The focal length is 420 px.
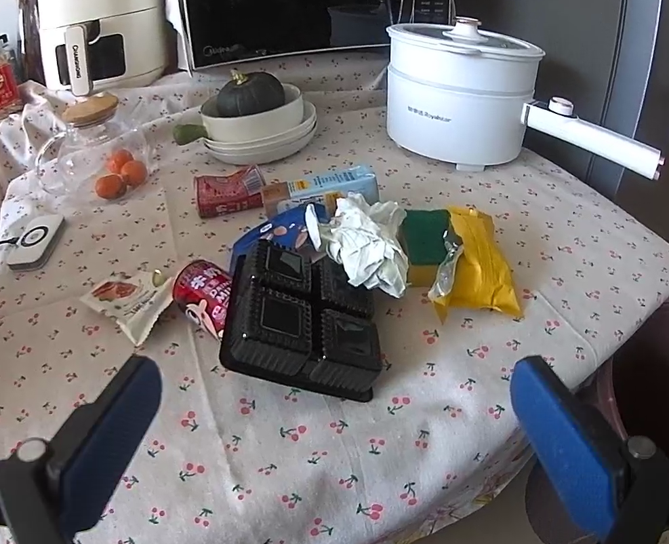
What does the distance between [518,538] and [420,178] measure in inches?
20.42

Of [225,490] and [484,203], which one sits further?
[484,203]

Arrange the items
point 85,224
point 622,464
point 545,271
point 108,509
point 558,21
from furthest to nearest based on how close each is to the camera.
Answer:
1. point 558,21
2. point 85,224
3. point 545,271
4. point 108,509
5. point 622,464

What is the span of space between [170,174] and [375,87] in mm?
403

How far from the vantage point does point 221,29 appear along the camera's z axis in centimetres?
52.6

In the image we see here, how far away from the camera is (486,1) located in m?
0.717

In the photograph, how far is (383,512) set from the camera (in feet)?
0.811

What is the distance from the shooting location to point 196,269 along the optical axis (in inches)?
13.00

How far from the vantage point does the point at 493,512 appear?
481 millimetres

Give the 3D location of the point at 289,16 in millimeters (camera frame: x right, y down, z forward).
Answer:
(-69, -389, 551)

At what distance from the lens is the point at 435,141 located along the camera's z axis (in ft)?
1.753

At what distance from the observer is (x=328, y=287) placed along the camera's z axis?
31.5 cm

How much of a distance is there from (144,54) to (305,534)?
713 millimetres

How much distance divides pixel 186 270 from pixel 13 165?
0.513 m

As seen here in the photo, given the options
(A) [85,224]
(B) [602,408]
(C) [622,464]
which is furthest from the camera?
(A) [85,224]

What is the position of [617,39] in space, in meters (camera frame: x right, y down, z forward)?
(0.450, -0.358, 0.469)

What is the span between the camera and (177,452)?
260mm

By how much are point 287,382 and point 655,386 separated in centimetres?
49.7

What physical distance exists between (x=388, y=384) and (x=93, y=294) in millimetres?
282

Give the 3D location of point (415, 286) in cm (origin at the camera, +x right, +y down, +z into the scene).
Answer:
(7.3, 1.3, 37.1)

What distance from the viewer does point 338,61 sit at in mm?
658

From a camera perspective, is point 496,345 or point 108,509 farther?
point 496,345

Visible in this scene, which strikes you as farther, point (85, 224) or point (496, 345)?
point (85, 224)
